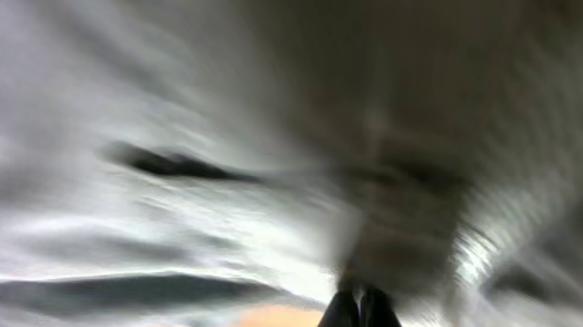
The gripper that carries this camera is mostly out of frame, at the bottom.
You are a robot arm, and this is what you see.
How far should you strafe to line up with the grey cloth at (527, 59)?

right: 0.024 m

image from the wrist: is it up or down to get on the grey cloth at (527, 59)

up

What depth does the camera see the grey cloth at (527, 59) at?

0.064 m

